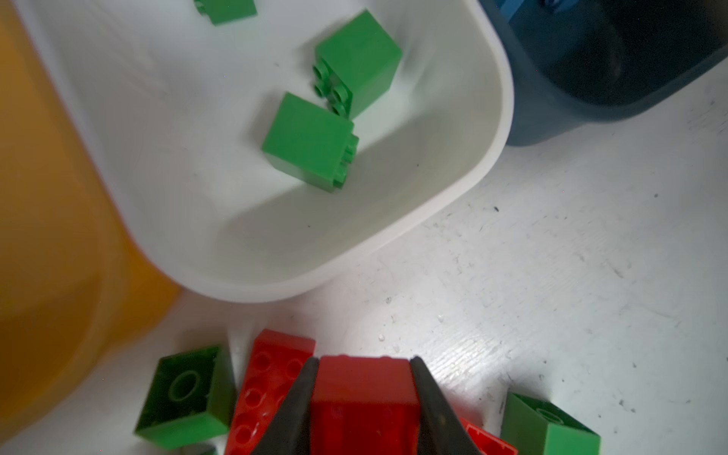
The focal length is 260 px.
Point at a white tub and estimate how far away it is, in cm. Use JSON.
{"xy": [170, 87], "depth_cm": 15.4}
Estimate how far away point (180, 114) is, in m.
0.152
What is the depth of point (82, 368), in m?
0.082
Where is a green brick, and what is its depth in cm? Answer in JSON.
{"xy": [360, 54], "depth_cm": 13.8}
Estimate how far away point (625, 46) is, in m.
0.188
